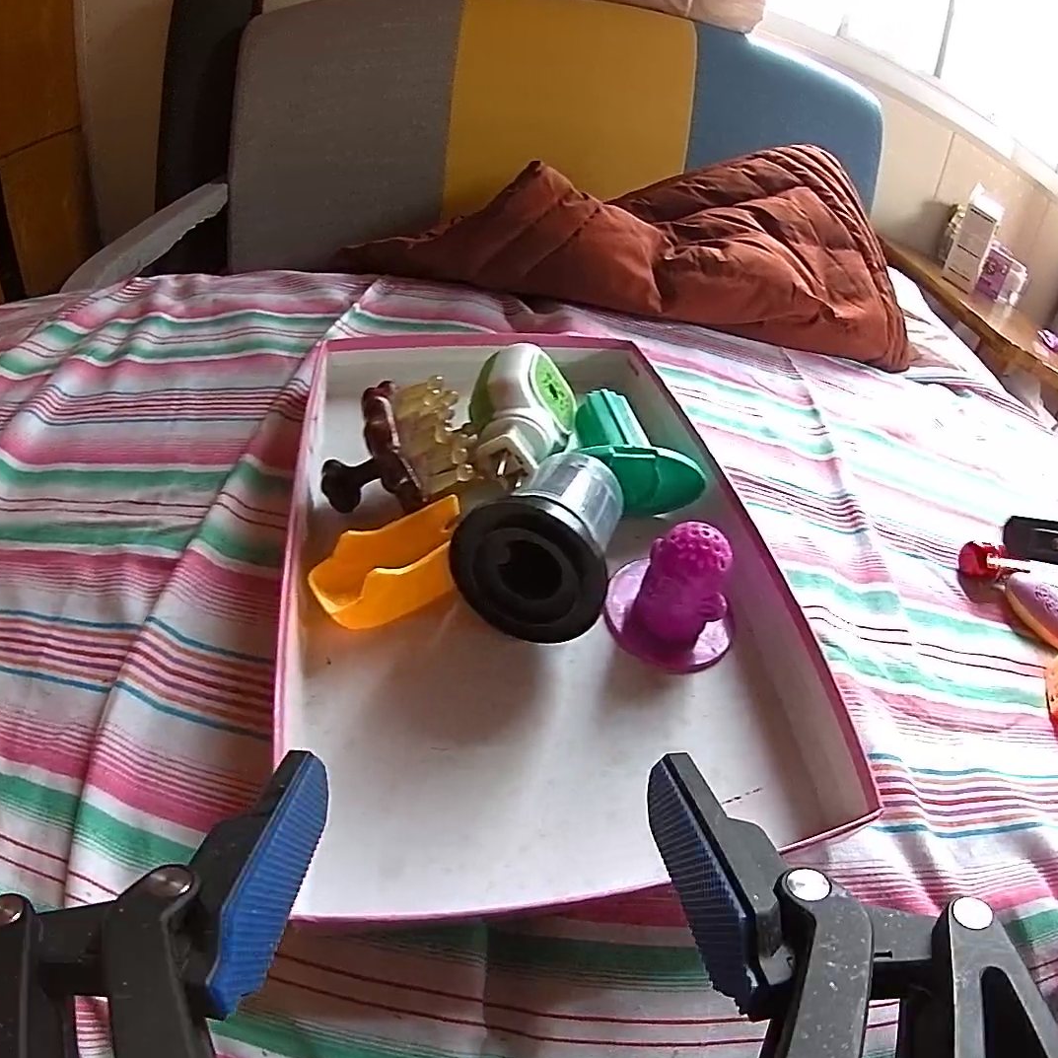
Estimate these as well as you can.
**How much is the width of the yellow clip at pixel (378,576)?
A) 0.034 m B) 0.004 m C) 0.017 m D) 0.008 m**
A

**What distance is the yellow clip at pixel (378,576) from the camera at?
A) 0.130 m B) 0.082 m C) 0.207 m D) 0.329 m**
C

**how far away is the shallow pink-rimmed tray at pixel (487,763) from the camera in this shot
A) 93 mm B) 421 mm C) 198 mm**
C

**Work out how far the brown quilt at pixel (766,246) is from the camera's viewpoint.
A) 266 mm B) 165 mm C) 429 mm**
C

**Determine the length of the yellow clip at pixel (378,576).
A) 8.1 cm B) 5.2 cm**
B

